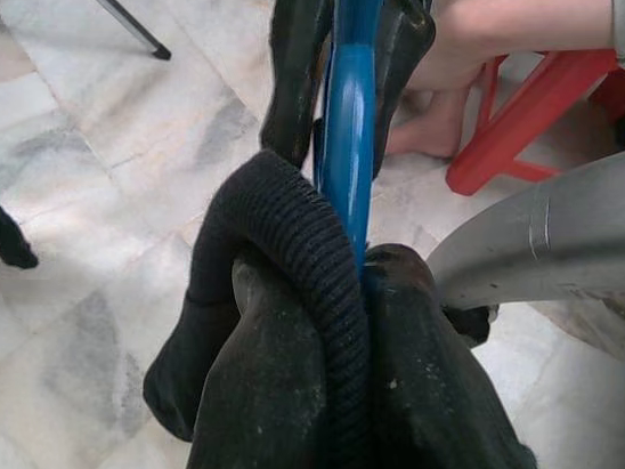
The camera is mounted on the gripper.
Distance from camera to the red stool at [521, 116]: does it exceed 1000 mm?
No.

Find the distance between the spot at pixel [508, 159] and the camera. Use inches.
Roughly 34.4 in from the viewpoint.

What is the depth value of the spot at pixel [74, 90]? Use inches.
The spot at pixel [74, 90] sits about 36.5 in away.

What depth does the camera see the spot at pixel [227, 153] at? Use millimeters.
Around 914 mm.

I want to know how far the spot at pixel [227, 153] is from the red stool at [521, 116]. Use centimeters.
Approximately 54.6 cm.

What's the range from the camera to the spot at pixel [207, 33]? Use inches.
Approximately 39.4 in.

